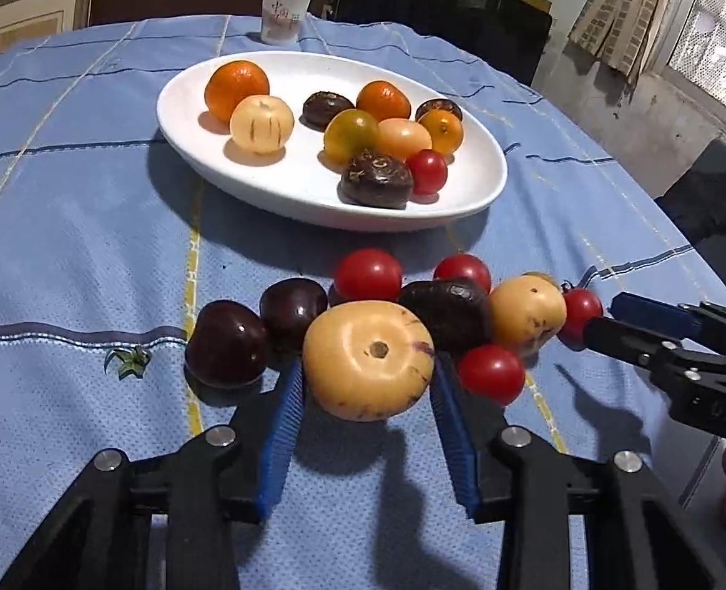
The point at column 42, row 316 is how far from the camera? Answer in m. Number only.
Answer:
0.130
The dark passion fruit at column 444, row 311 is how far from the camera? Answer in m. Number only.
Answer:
0.156
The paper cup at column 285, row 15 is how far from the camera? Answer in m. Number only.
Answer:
0.401
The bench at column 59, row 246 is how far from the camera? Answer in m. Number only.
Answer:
0.155
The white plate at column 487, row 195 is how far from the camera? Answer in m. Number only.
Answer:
0.217
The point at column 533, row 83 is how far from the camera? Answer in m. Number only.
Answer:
1.560
